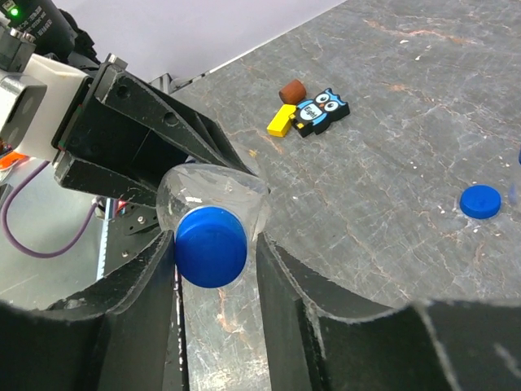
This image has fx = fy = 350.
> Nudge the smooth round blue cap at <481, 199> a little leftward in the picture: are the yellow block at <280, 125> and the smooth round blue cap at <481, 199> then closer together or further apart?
Closer together
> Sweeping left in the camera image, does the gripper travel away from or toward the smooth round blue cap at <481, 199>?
Away from
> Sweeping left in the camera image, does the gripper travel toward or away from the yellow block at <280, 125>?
Away from
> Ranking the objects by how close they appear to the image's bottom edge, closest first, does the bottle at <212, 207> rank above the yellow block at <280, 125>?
Yes
